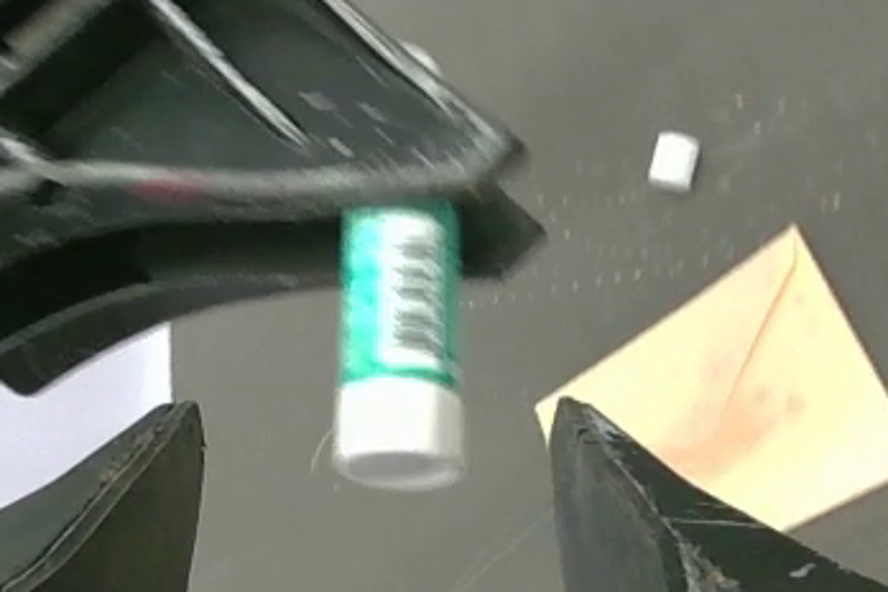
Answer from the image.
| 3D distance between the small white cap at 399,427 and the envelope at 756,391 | 12 inches. |
